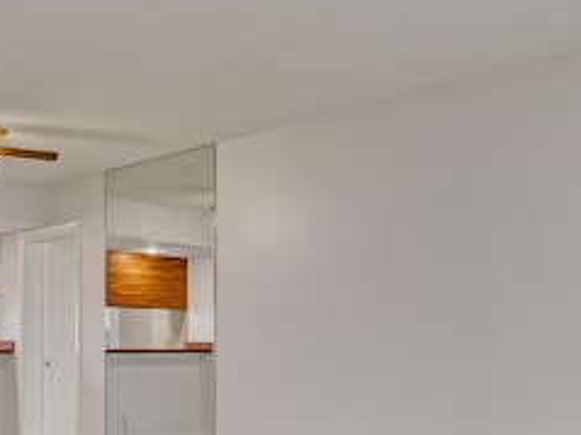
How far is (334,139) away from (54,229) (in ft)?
9.86

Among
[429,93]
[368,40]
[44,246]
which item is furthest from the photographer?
[44,246]

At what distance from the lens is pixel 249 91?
4.53 meters

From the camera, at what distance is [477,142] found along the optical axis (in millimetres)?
4368

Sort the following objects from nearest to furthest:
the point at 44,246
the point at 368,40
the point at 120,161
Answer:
the point at 368,40
the point at 120,161
the point at 44,246

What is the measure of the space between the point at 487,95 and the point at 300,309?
5.49 feet

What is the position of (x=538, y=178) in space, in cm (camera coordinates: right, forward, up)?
(122, 413, 17)

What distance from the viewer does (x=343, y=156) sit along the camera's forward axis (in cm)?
494

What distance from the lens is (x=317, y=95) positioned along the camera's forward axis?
15.3 ft

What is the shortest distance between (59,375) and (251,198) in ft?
9.96

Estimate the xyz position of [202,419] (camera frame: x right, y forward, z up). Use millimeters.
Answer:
(-675, 5866, -1550)

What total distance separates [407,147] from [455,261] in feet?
2.40

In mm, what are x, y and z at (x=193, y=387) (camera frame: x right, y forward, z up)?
(-777, 6097, -1353)

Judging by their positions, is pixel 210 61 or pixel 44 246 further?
pixel 44 246

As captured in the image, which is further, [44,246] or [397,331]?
[44,246]

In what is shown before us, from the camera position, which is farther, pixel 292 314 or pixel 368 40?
pixel 292 314

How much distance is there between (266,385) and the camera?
16.8 ft

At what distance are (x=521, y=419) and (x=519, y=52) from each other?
180 cm

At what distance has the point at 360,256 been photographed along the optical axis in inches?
187

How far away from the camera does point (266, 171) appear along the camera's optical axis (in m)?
5.34

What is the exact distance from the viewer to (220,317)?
545 centimetres

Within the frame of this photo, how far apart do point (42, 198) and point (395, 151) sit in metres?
3.61

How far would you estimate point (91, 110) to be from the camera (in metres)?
4.80
